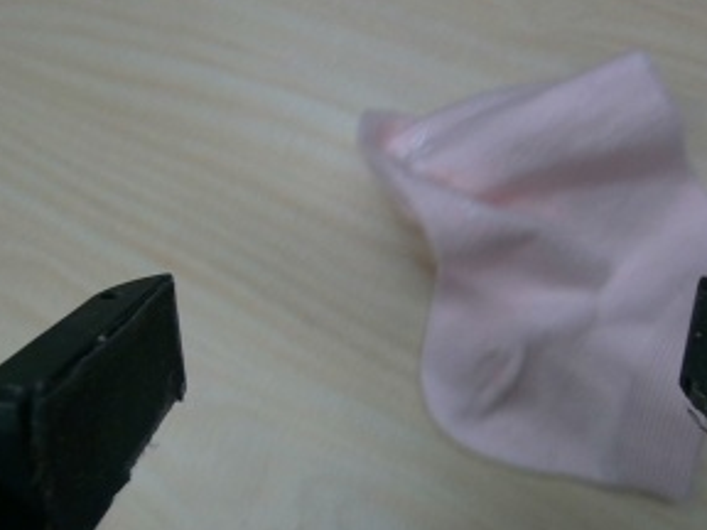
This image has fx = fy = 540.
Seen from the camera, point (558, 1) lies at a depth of 0.172 m.
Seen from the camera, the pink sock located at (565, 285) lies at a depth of 0.150 m.
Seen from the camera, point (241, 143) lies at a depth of 0.194 m.
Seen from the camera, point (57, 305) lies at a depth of 0.201 m.
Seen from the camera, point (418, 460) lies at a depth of 0.151 m.
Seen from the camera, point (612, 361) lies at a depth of 0.142 m.
